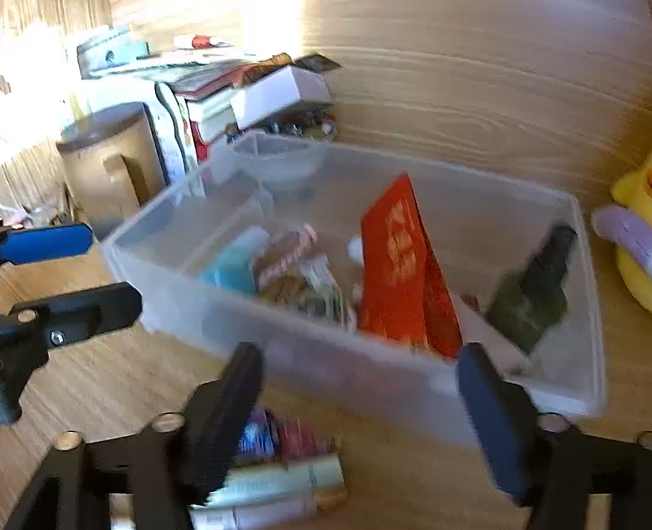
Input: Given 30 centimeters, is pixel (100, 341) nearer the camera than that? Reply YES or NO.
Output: YES
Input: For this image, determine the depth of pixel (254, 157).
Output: 29.7 centimeters
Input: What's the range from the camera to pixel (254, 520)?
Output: 13.8 centimeters
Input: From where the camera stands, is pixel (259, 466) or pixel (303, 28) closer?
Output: Pixel (259, 466)
